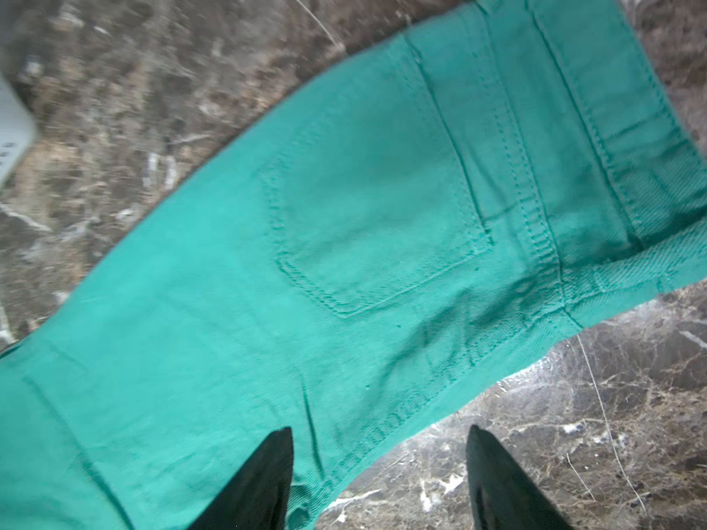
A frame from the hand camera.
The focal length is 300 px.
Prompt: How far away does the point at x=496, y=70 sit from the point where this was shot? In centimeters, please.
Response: Estimated at 17.3 centimeters.

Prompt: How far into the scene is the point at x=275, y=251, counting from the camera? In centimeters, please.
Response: Roughly 23.7 centimeters from the viewpoint.

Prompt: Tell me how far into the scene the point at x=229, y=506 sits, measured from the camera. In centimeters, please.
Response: Approximately 6.5 centimeters.

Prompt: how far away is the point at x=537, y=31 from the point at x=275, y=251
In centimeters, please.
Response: My estimate is 21.4 centimeters.

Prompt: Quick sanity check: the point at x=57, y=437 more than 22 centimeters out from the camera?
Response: Yep

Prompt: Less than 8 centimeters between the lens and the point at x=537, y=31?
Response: Nope

